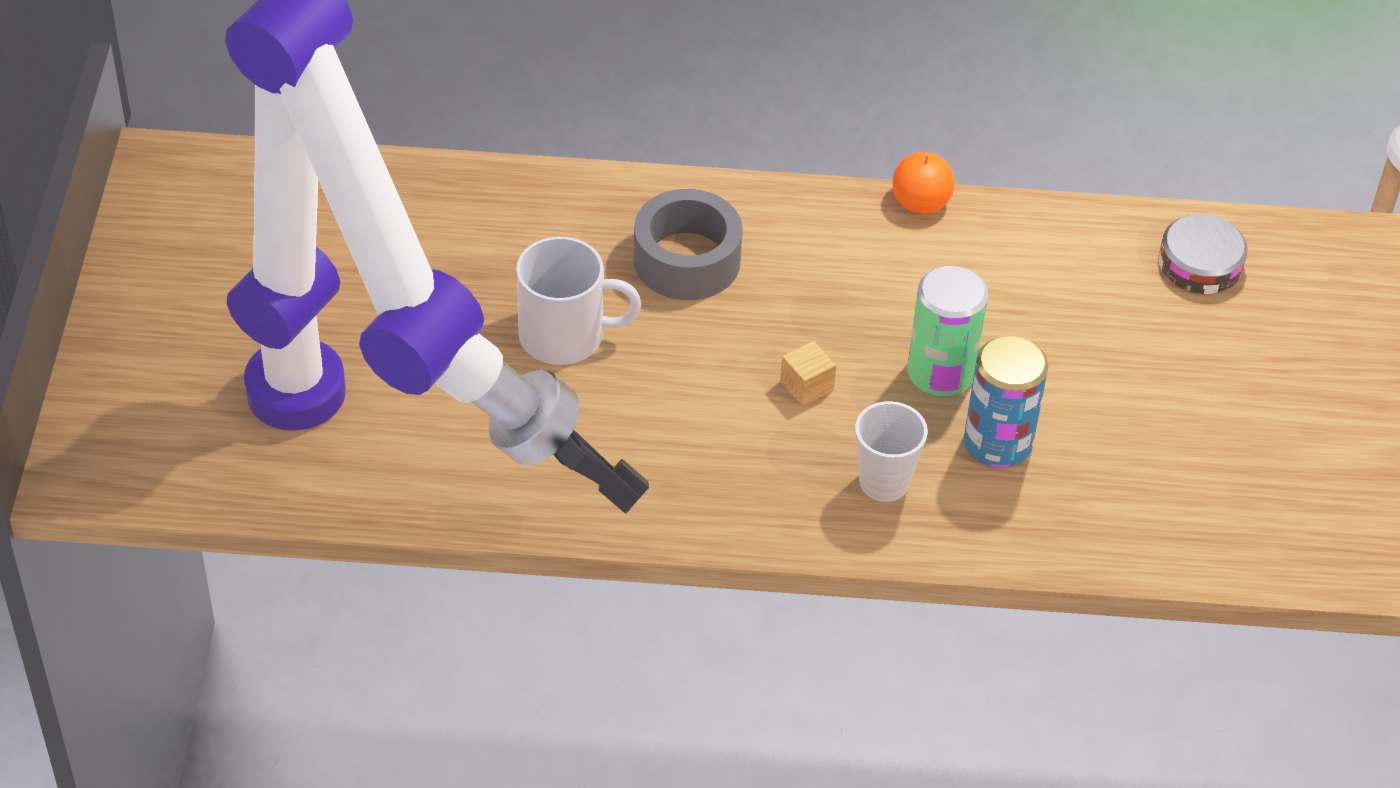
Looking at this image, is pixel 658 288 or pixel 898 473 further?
pixel 658 288

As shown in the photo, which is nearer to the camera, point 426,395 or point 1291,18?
point 426,395

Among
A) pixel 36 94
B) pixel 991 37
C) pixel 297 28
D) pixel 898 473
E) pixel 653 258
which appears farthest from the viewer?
pixel 991 37

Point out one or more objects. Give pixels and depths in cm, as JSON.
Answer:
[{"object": "can", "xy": [1005, 401], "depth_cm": 251.9}]

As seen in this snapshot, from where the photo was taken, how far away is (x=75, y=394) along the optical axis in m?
2.62

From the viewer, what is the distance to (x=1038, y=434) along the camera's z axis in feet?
8.62

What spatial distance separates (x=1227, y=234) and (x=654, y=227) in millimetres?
574

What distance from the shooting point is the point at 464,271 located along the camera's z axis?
273.9cm

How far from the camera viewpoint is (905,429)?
255.6cm

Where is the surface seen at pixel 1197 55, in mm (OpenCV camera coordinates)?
(778, -529, 4304)

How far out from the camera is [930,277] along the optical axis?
258.7 centimetres

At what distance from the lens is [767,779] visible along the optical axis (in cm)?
342.6

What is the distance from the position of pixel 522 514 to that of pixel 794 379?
29.6cm

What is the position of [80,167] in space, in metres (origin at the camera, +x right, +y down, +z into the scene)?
(-0.606, -0.222, 2.694)

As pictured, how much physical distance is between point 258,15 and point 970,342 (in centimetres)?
76.8

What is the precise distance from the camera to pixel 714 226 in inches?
108.62

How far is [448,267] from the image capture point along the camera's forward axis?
2.74 meters

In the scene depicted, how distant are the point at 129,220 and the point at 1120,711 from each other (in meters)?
1.45
